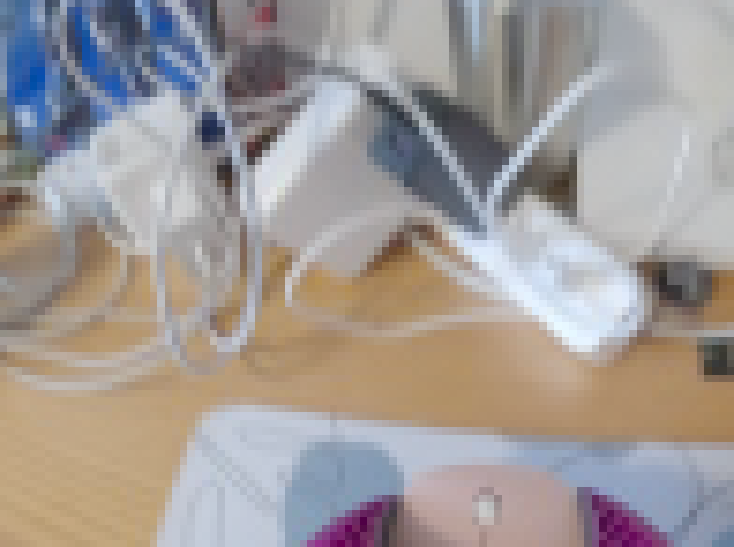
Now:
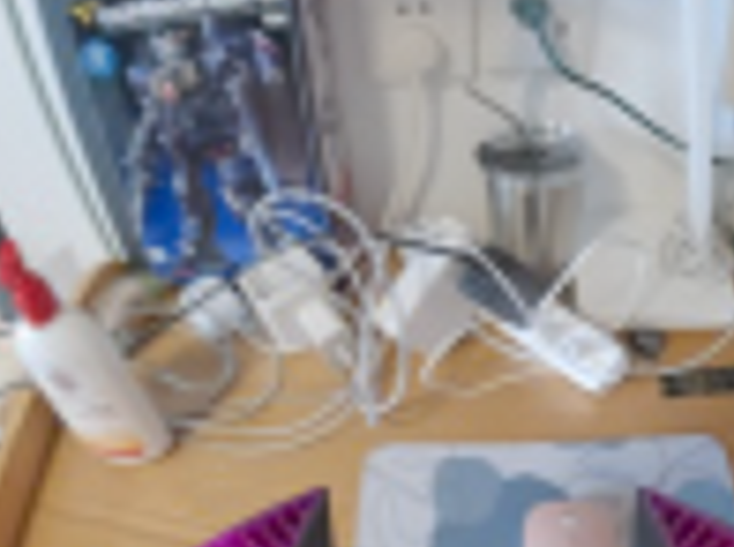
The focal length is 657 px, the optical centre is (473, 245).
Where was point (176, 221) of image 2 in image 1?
[40, 68]
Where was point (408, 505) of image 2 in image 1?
[242, 511]
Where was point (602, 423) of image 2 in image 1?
[598, 410]
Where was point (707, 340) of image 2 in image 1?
out of view
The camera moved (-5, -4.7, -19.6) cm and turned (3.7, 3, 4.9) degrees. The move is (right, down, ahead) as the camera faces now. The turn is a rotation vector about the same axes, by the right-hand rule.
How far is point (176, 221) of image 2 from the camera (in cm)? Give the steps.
In image 1: (40, 68)
Lens distortion: too large to triangulate
Depth ≈ 53.7 cm
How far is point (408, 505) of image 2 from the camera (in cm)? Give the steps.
In image 1: (242, 511)
Lens distortion: too large to triangulate
Depth ≈ 42.4 cm
